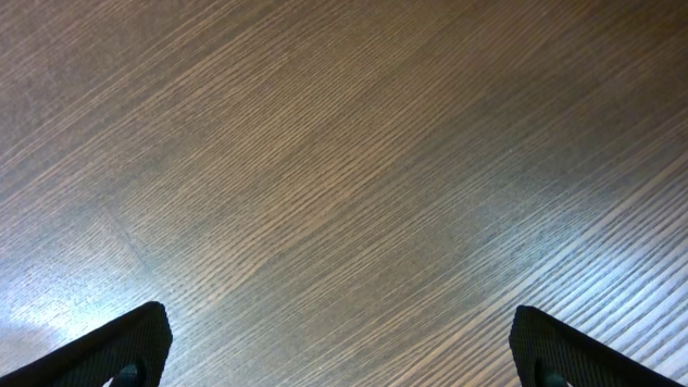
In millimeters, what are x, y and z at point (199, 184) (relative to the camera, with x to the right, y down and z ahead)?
(-101, -6, 245)

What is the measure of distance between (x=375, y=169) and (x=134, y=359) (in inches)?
7.50

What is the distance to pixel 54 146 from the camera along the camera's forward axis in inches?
9.56

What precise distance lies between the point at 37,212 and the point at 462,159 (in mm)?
301

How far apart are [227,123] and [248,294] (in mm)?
120

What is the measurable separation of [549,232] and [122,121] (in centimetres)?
31.2

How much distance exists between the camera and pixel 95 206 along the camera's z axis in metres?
0.244

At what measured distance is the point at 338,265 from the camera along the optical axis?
0.247 meters

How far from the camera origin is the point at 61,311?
0.243 m

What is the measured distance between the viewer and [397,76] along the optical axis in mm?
249

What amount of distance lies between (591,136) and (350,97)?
6.91 inches

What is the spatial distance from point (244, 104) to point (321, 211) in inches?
3.63

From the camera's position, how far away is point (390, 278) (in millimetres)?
248

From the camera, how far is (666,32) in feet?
0.835

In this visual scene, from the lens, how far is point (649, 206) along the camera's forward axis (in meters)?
0.253

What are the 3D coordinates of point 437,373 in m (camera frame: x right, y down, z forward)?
(0.066, 0.127, 0.249)

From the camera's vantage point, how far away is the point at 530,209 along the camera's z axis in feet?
0.822

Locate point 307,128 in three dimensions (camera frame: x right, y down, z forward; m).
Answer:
(-0.026, -0.045, 0.247)
